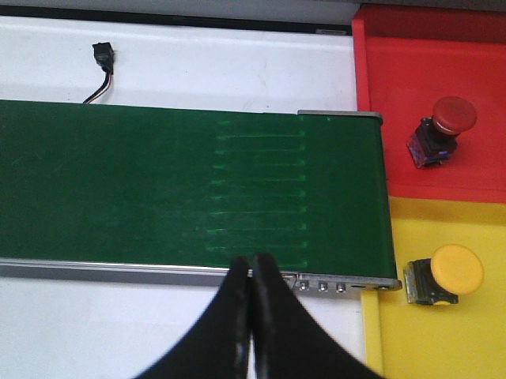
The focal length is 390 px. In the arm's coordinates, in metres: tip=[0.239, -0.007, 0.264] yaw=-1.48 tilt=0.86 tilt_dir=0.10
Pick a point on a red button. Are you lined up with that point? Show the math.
Red button: at (454, 114)
Spot straight below the gripper: (264, 357)
Gap right in the image: about 0.179 m
Gap up in the image: about 0.192 m
Image right, in the arm's axes = (cos(yaw), sin(yaw)) = (cos(-1.48), sin(-1.48)) = (0.091, -0.996)
Image up, in the arm's axes = (-sin(yaw), cos(yaw)) = (0.996, 0.091)
Move = gap right * image right + gap up * image up = 0.179 * (0.091, -0.996) + 0.192 * (0.996, 0.091) = (0.208, -0.161) m
Target = tip + move = (0.239, -0.007) + (0.208, -0.161) = (0.447, -0.168) m
Distance to move = sqrt(0.208^2 + (-0.161)^2) = 0.263 m
Lined up (within 0.02 m)? 0.263 >= 0.02, so no
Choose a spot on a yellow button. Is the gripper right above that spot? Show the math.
Yellow button: at (455, 266)
Spot straight below the gripper: (264, 357)
Gap right in the image: about 0.145 m
Gap up in the image: about 0.054 m
Image right, in the arm's axes = (cos(yaw), sin(yaw)) = (cos(-1.48), sin(-1.48)) = (0.091, -0.996)
Image up, in the arm's axes = (-sin(yaw), cos(yaw)) = (0.996, 0.091)
Move = gap right * image right + gap up * image up = 0.145 * (0.091, -0.996) + 0.054 * (0.996, 0.091) = (0.067, -0.140) m
Target = tip + move = (0.239, -0.007) + (0.067, -0.140) = (0.306, -0.147) m
Distance to move = sqrt(0.067^2 + (-0.140)^2) = 0.155 m
Lined up (within 0.02 m)? 0.155 >= 0.02, so no
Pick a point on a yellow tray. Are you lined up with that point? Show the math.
Yellow tray: at (413, 341)
Spot straight below the gripper: (264, 357)
Gap right in the image: about 0.130 m
Gap up in the image: about 0.010 m
Image right, in the arm's axes = (cos(yaw), sin(yaw)) = (cos(-1.48), sin(-1.48)) = (0.091, -0.996)
Image up, in the arm's axes = (-sin(yaw), cos(yaw)) = (0.996, 0.091)
Move = gap right * image right + gap up * image up = 0.130 * (0.091, -0.996) + 0.010 * (0.996, 0.091) = (0.022, -0.129) m
Target = tip + move = (0.239, -0.007) + (0.022, -0.129) = (0.261, -0.136) m
Distance to move = sqrt(0.022^2 + (-0.129)^2) = 0.131 m
Lined up (within 0.02 m)? 0.131 >= 0.02, so no
